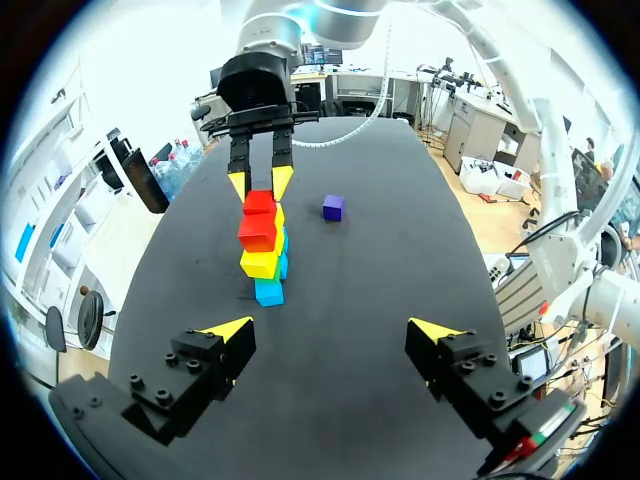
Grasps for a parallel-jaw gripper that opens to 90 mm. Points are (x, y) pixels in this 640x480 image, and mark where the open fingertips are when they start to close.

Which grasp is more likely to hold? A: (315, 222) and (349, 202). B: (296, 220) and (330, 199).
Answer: A

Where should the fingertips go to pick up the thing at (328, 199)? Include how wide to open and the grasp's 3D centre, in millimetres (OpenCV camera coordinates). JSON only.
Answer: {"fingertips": [[319, 209], [349, 214]], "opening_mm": 53, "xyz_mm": [9, -56, 360]}

